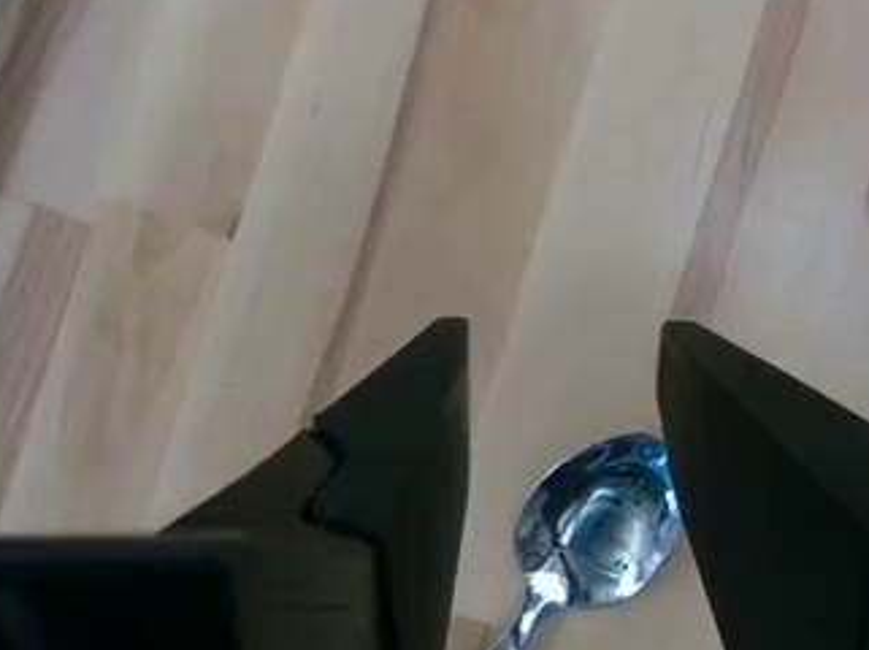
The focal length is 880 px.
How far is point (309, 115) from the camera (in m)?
0.273
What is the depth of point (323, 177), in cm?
27.1
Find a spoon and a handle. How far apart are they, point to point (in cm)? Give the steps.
Spoon: pixel (602, 521), depth ≈ 23.4 cm
Handle: pixel (542, 605), depth ≈ 25.7 cm
Gap in the image plane ≈ 3.6 cm
Depth gap = 25.7 − 23.4 = 2.3 cm
Straight-line distance = √(gap in the image plane² + depth gap²) = √(3.6² + 2.3²) = 4.3 cm
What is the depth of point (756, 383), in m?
0.085
